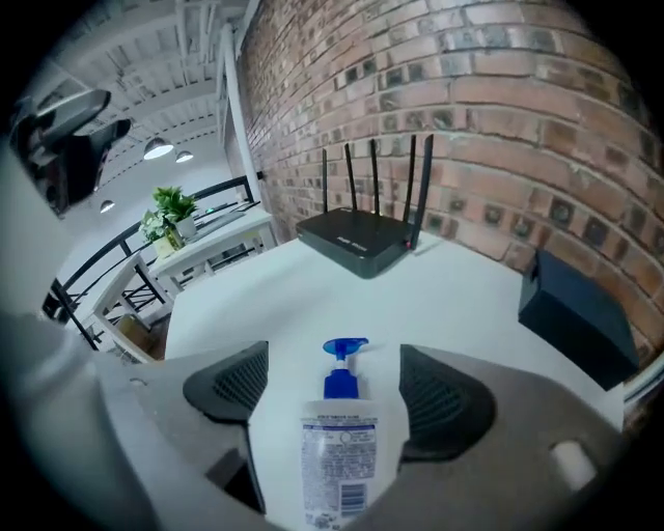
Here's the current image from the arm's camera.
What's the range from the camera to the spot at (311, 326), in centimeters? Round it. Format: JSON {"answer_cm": 20}
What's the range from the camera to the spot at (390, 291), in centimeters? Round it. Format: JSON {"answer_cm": 23}
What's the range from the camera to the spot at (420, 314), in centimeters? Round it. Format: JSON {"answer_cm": 19}
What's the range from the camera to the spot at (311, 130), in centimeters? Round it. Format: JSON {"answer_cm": 53}
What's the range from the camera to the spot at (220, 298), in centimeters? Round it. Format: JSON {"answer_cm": 27}
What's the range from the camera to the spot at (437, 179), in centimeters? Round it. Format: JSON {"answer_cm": 29}
